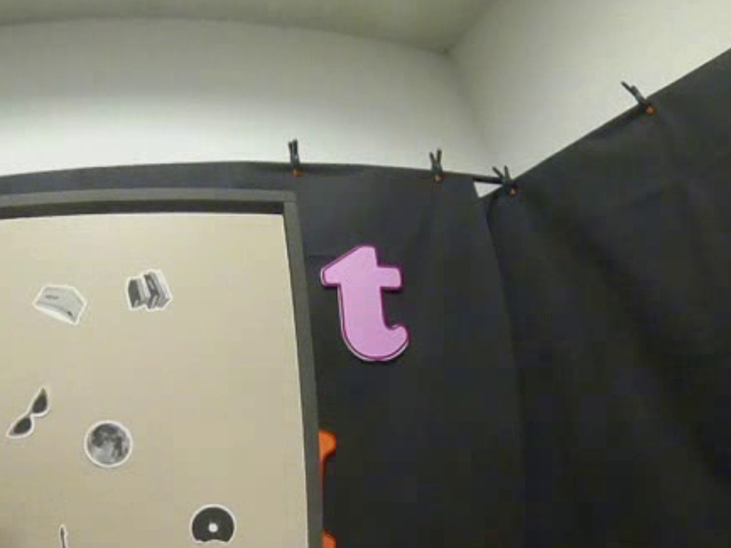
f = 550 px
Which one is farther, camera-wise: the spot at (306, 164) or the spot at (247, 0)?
Looks like the spot at (247, 0).
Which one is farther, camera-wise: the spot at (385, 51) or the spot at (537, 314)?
Looks like the spot at (385, 51).
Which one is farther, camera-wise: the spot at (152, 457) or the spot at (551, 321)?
Looks like the spot at (551, 321).
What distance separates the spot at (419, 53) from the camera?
That's 225 centimetres.
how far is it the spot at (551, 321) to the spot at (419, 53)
Straight line: 158 centimetres.
